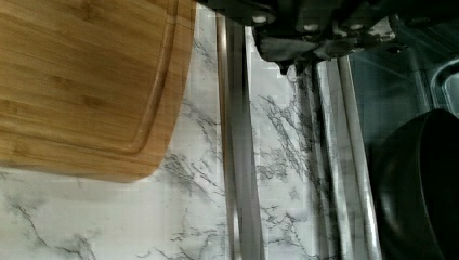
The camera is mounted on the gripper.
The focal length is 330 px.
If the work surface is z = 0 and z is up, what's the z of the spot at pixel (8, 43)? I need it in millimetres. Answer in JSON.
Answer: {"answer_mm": 22}
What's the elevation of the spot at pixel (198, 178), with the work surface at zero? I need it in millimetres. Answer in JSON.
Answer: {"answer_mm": 0}
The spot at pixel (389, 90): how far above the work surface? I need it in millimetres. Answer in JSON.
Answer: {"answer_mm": 29}
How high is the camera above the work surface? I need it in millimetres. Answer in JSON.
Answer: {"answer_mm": 227}
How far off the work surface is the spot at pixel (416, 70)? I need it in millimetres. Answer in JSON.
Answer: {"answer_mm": 34}
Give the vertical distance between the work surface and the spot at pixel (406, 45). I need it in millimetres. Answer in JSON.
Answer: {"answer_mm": 54}
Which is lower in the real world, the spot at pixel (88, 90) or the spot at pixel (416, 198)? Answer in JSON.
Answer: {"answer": "spot at pixel (88, 90)"}
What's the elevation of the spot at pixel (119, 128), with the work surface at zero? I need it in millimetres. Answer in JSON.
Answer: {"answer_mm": 20}
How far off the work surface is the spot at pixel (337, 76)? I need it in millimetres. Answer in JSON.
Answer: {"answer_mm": 32}
